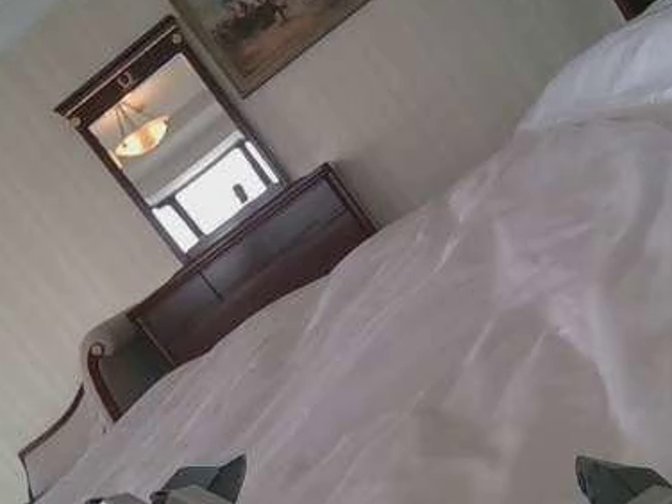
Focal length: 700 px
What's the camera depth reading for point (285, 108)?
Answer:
3.58m
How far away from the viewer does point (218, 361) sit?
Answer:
1.27m
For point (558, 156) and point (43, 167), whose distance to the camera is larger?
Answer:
point (43, 167)
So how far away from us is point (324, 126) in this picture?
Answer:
3.58m
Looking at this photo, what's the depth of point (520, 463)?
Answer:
0.31m
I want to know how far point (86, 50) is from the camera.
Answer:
3.61m
